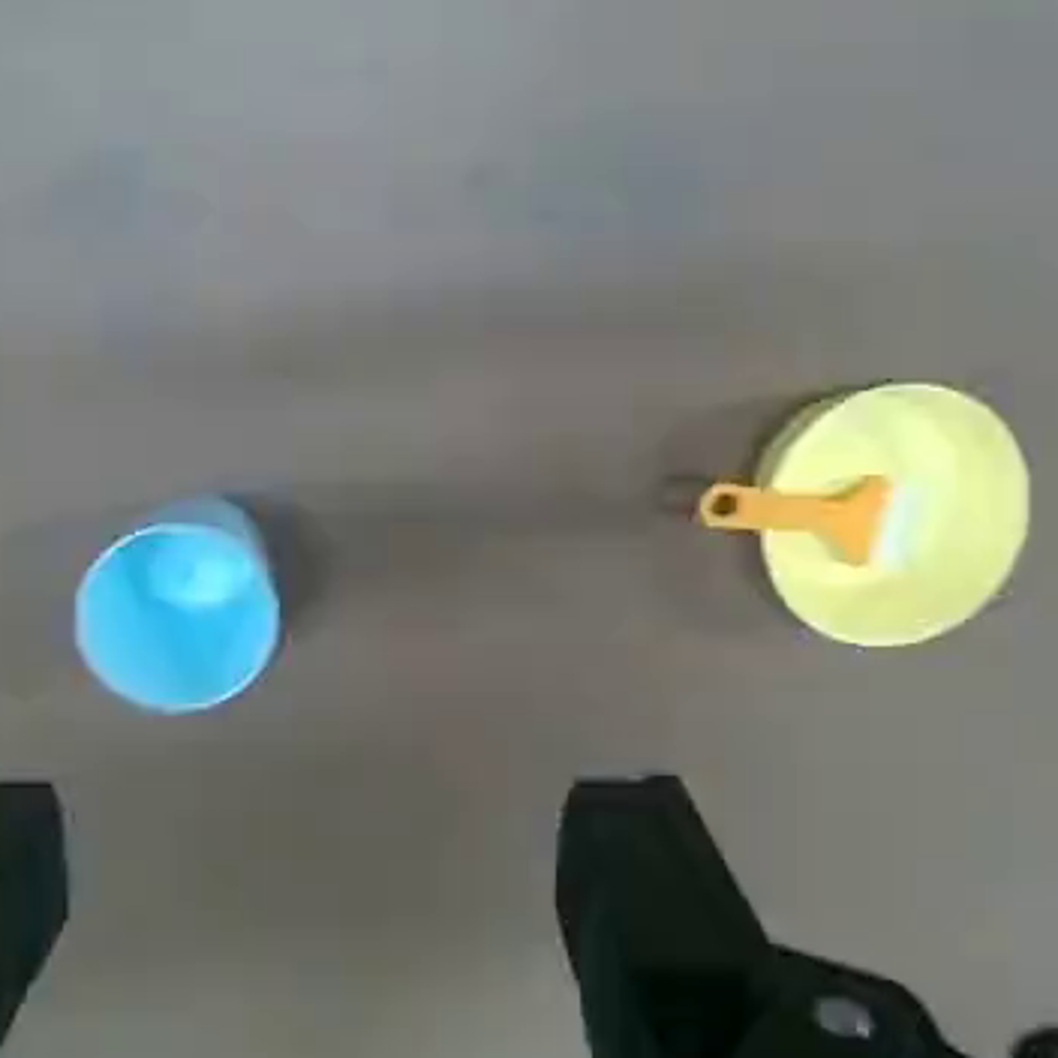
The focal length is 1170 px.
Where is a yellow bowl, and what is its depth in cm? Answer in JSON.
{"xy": [939, 443], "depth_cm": 53.3}
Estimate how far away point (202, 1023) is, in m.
0.586
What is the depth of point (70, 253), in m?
0.495
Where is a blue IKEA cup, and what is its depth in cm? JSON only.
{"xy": [178, 608], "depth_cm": 52.3}
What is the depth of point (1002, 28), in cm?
50.2
